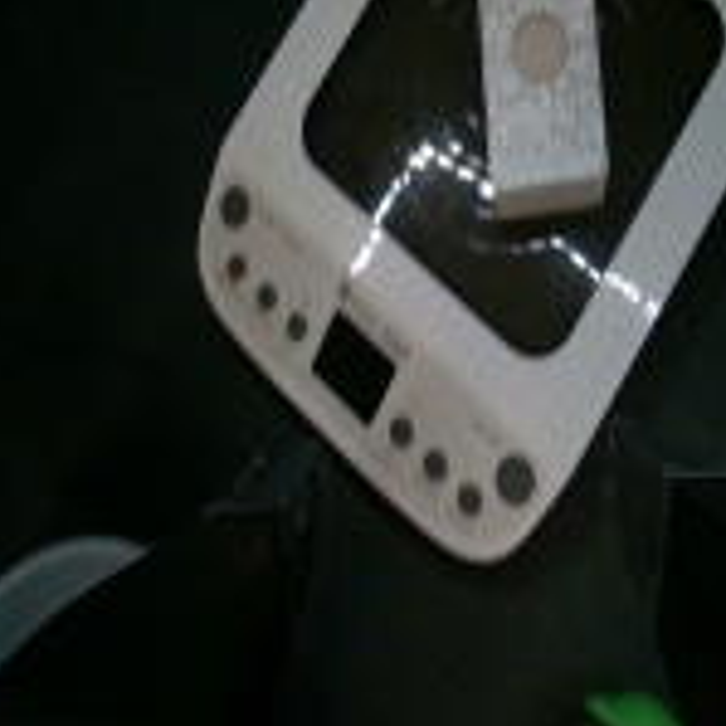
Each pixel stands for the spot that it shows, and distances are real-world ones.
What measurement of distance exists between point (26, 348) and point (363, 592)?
0.539 ft

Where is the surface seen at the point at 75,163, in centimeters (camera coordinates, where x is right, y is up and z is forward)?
(-12.5, 6.5, 34.7)

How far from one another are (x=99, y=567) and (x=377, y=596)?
101 mm

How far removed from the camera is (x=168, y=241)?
329 millimetres

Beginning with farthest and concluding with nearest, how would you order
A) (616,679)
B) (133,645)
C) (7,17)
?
(7,17)
(616,679)
(133,645)

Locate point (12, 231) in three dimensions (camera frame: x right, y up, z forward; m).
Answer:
(-0.152, 0.043, 0.348)

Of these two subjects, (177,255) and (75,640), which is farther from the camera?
(177,255)

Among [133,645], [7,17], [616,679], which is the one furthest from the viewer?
[7,17]

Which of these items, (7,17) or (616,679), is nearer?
(616,679)

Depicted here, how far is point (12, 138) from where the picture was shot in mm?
357

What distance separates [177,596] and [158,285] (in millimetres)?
246

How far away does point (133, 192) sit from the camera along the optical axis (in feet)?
1.11

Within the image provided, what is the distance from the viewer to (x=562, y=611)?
27.2cm

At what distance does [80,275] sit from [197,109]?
0.07 meters

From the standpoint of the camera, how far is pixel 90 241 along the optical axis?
0.34m

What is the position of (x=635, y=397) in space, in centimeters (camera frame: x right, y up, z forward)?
(10.1, -0.9, 27.6)

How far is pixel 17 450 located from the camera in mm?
328

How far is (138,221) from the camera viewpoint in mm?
334

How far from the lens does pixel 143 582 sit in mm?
96

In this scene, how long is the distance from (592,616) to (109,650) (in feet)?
0.72

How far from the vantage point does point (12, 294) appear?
1.122 feet

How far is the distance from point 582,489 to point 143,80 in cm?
22.9

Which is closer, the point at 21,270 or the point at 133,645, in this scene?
the point at 133,645
